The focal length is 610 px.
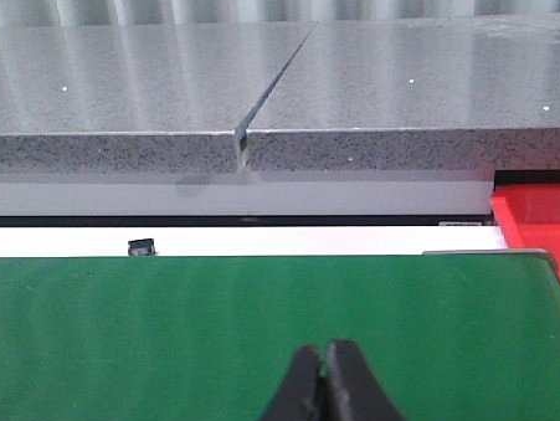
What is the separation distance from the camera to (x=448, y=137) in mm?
499

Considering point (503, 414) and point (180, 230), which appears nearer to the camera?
point (503, 414)

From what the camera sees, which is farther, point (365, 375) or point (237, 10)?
point (237, 10)

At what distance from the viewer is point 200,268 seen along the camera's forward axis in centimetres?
37.3

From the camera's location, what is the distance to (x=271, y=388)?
27.3 cm

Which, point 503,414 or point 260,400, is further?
point 260,400

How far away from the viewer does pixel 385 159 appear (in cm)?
51.7

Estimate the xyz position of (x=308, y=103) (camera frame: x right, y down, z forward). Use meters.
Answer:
(0.028, -0.102, 0.588)

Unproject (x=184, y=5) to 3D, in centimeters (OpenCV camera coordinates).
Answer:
(-16.5, -35.7, 109.5)

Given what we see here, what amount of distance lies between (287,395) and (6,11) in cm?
123.1

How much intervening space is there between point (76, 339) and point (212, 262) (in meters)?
0.092

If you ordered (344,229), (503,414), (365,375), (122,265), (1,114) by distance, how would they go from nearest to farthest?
(365,375)
(503,414)
(122,265)
(344,229)
(1,114)

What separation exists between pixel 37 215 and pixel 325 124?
29.5 centimetres

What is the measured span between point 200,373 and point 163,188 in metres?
0.311

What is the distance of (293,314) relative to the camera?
322 millimetres

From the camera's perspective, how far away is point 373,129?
0.508 meters

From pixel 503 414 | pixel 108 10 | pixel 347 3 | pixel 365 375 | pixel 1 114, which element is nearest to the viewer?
pixel 365 375

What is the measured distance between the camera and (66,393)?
284 millimetres

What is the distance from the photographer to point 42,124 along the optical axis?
1.895ft

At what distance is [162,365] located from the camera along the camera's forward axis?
29.5 cm

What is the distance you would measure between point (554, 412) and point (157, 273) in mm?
230

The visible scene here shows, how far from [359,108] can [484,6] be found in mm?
572

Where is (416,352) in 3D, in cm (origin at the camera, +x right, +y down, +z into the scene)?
(6.5, 6.7, 28.6)
